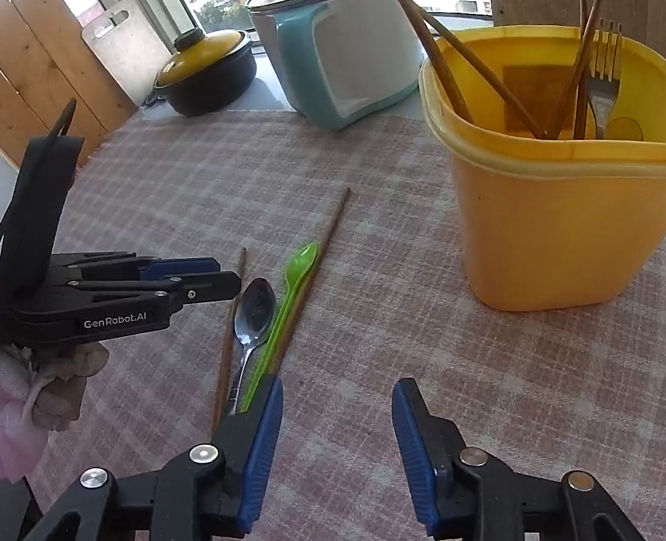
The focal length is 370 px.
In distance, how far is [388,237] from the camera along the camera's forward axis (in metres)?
0.282

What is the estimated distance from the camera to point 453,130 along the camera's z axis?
125 millimetres

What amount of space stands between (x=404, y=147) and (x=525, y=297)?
19.2 cm

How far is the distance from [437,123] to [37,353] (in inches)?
9.16

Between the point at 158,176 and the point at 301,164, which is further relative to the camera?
the point at 158,176

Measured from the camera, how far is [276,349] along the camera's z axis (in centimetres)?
25.3

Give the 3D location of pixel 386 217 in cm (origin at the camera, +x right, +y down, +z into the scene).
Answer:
(4.3, -4.2, 29.3)

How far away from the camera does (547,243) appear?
0.490 ft

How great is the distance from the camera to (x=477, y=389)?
20.0 cm

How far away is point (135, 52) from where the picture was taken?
0.606m

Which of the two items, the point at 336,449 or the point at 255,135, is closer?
the point at 336,449

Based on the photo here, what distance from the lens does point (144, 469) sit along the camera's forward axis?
230 millimetres

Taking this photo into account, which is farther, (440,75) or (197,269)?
(197,269)

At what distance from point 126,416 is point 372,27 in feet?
1.357

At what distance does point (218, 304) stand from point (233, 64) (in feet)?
1.202

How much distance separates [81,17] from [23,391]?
0.757m

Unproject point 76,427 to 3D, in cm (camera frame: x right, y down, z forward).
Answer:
(-24.6, 14.6, 27.0)

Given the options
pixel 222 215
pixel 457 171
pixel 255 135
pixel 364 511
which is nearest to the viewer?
pixel 457 171

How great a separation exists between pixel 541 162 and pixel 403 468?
17.3 centimetres

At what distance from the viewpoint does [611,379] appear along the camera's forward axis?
0.569 ft

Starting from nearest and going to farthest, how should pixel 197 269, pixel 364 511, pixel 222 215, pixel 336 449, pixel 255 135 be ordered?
pixel 364 511, pixel 336 449, pixel 197 269, pixel 222 215, pixel 255 135

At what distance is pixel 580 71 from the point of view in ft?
0.486

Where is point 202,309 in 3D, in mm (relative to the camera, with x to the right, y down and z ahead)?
(-110, 32, 298)
